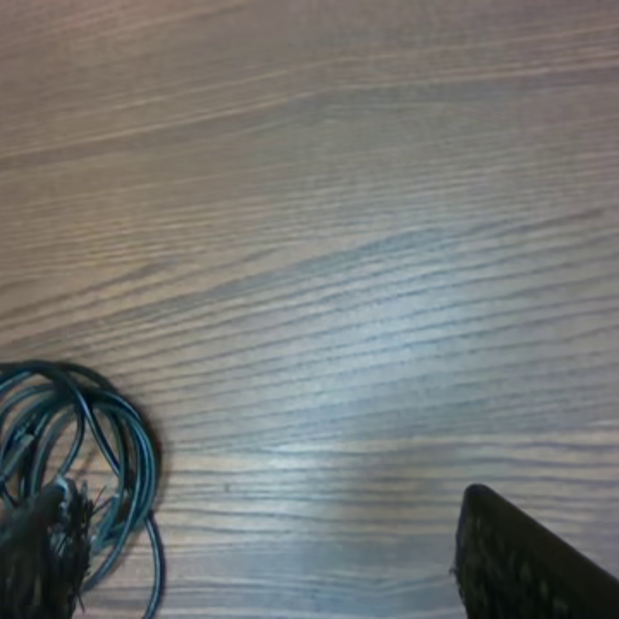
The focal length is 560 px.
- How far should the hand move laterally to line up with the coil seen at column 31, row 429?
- Left: 0.157 m.
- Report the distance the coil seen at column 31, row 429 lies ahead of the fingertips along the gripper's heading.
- 0.209 m.
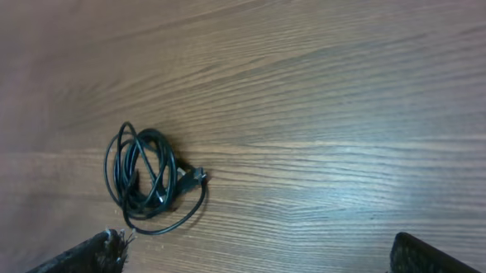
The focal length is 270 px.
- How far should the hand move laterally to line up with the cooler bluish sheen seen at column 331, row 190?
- Right: 0.074 m.
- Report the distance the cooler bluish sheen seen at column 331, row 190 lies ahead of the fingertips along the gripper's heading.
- 0.171 m.
